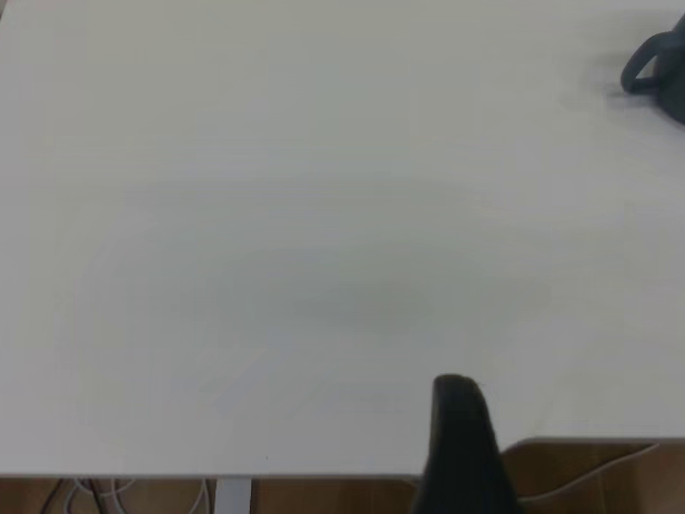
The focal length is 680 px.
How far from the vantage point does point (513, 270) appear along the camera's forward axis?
1.647 ft

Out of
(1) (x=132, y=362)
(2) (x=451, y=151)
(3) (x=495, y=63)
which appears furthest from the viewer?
(3) (x=495, y=63)

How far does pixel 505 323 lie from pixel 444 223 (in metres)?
0.09

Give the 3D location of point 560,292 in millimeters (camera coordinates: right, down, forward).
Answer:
(157, 26, 493)

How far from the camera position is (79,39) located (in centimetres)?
61.1

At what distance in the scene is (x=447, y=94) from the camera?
578 millimetres

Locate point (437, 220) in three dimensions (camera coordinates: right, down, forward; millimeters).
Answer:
(73, -28, 523)

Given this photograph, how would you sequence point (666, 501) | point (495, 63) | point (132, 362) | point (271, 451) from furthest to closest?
point (666, 501), point (495, 63), point (132, 362), point (271, 451)

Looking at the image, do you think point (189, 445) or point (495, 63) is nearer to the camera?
point (189, 445)

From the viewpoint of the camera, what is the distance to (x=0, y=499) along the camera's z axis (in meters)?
1.25

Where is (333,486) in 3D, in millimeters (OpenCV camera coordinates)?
(-16, 411, 1213)

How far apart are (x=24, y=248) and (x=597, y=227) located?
1.414 ft

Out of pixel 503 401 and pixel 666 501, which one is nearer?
pixel 503 401

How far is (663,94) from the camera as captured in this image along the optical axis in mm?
551

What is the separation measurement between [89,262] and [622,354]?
1.274 feet

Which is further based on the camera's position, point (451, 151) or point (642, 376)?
point (451, 151)

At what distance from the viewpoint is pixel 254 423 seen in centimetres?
45.3

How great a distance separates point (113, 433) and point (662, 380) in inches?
14.54

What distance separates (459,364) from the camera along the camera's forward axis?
47.0 cm

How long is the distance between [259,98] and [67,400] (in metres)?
0.28

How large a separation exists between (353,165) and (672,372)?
27.6cm

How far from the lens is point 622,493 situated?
1241mm

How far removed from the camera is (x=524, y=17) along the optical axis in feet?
2.02
